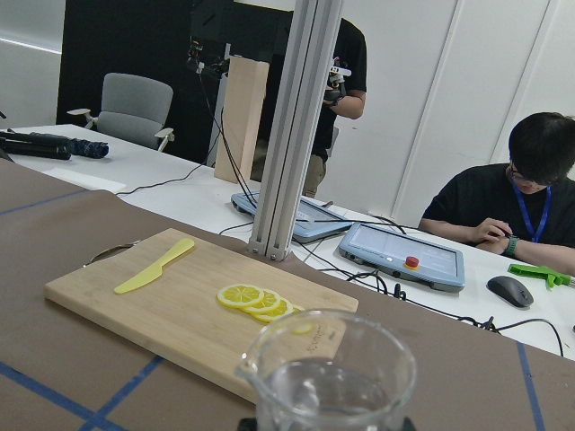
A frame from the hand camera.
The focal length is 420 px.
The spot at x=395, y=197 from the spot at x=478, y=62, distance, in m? 0.9
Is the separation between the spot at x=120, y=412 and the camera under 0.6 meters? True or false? true
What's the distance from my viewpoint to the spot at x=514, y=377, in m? 0.5
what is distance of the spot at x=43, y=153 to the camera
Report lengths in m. 1.2
